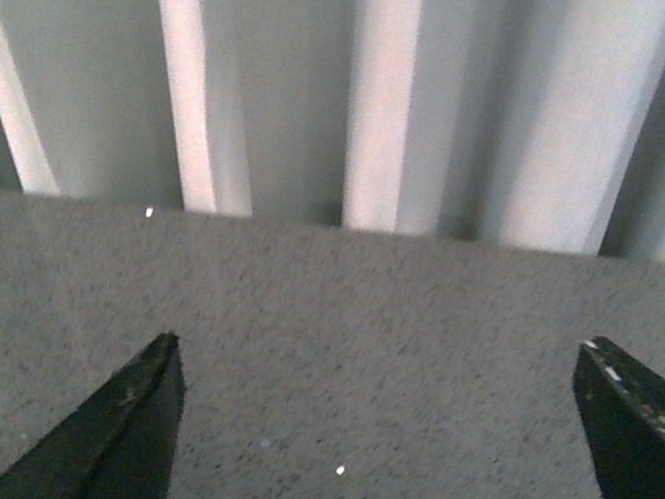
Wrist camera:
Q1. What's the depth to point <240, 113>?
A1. approx. 455 mm

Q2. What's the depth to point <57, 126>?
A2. approx. 463 mm

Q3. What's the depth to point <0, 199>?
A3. approx. 513 mm

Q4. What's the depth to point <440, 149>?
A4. approx. 475 mm

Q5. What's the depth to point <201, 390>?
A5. approx. 383 mm

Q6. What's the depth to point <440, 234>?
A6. approx. 521 mm

